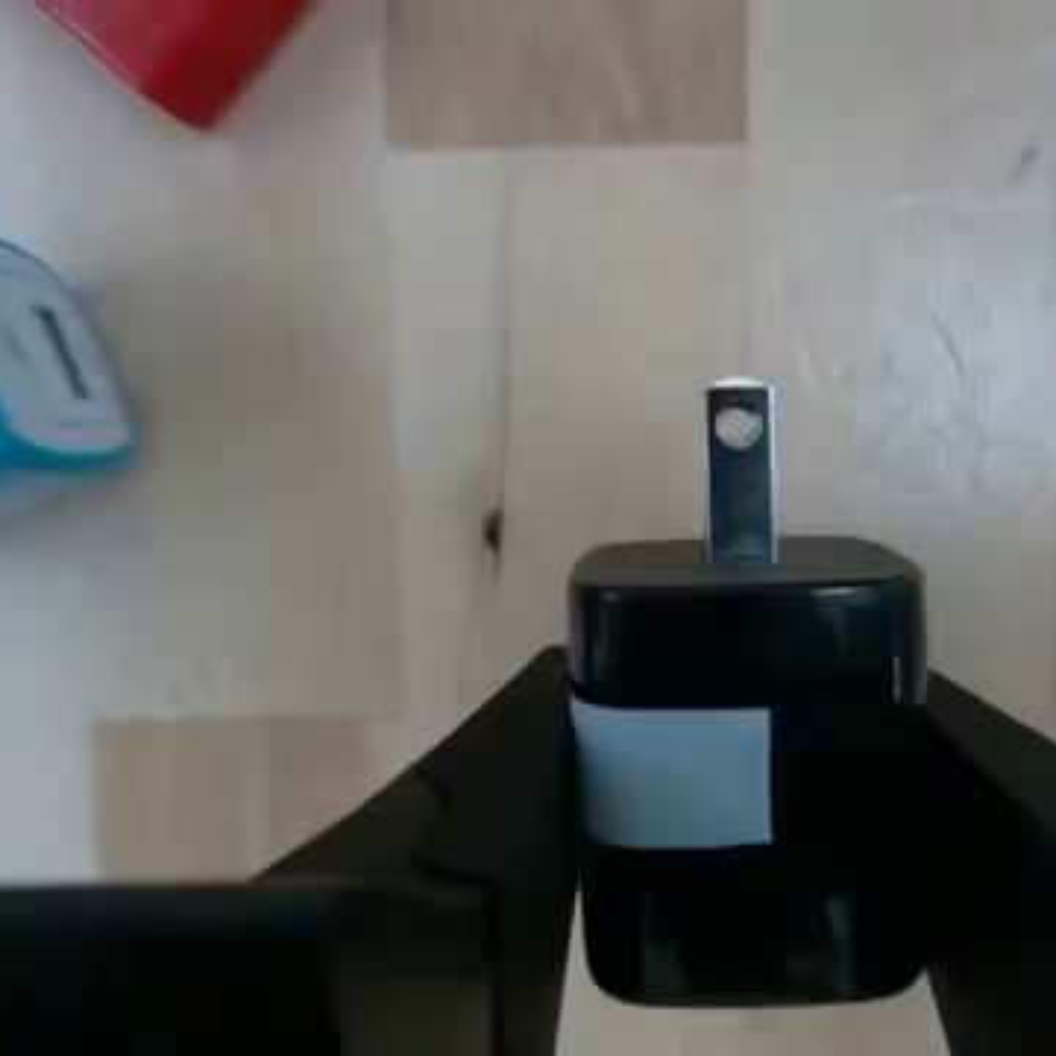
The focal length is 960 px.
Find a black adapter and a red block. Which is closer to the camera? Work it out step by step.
Black adapter: at (746, 640), depth ≈ 8.1 cm
Red block: at (186, 45), depth ≈ 11.0 cm
Compare the depths: 8.1 < 11.0
Answer: black adapter
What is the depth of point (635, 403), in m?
0.12
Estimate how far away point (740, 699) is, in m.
0.08
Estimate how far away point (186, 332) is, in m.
0.12
